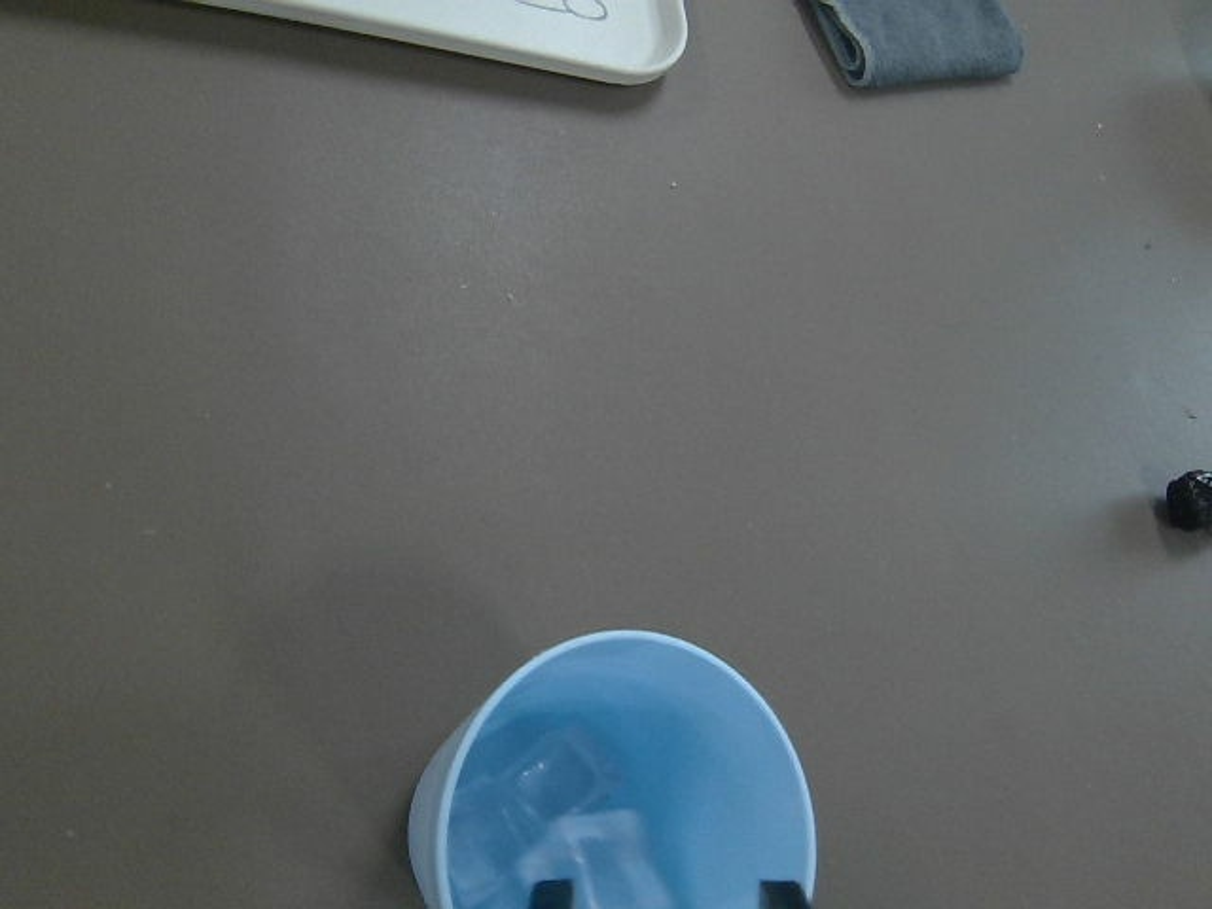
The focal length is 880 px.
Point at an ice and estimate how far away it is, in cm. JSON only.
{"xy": [599, 851], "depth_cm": 22.5}
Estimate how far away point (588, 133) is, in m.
0.329
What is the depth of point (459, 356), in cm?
27.7
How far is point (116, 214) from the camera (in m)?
0.249
